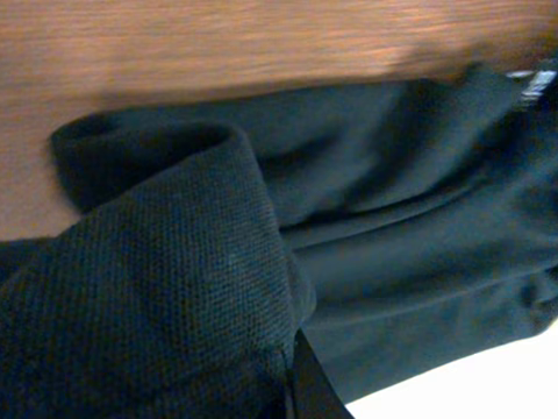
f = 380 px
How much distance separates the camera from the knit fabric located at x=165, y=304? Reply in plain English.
Approximately 2.9 inches.

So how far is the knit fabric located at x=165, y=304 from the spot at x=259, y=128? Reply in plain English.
Around 5.8 inches.

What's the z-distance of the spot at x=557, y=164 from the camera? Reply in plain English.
About 9.4 inches.

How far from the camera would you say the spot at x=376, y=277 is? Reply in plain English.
The spot at x=376, y=277 sits about 9.1 inches away.

